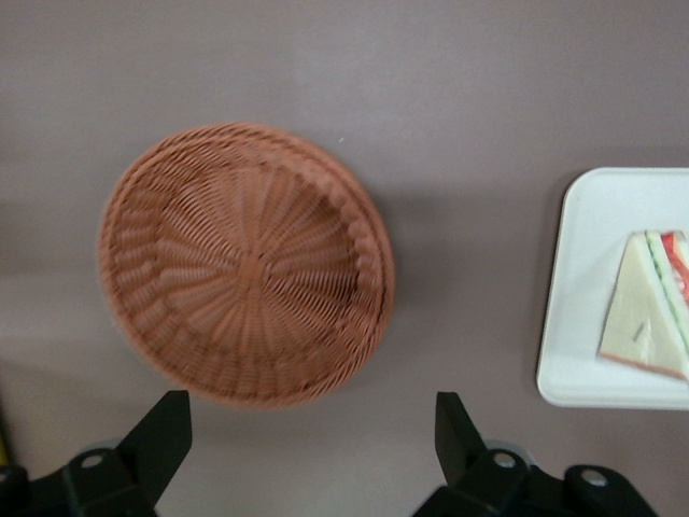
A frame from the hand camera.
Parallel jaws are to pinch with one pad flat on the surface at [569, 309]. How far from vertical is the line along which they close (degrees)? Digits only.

0

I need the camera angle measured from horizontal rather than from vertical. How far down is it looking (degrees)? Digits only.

73

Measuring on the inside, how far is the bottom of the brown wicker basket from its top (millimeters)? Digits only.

49

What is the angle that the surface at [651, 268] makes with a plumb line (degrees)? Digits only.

77

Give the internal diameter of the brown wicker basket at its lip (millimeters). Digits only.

276

